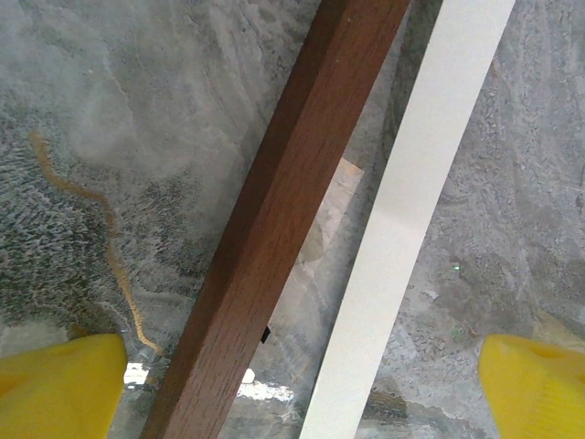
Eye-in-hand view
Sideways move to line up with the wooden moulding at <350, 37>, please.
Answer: right: 1.1 cm
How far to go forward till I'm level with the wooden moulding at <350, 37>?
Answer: 2.4 cm
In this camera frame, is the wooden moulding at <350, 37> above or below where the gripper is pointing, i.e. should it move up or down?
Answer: up
